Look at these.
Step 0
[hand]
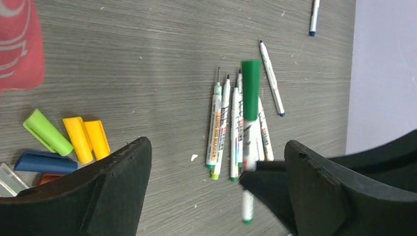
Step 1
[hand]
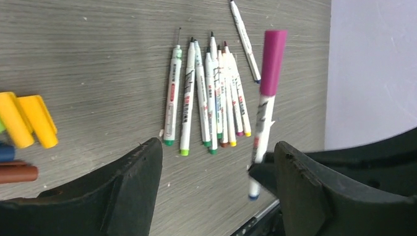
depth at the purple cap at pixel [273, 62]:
0.152 m.
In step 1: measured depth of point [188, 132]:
0.307 m.
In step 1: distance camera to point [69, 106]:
0.219 m.
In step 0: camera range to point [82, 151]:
0.225 m.
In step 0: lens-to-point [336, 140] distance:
0.620 m.
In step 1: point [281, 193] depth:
0.125 m.
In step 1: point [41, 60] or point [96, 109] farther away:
Point [96, 109].
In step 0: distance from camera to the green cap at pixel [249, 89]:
0.167 m.
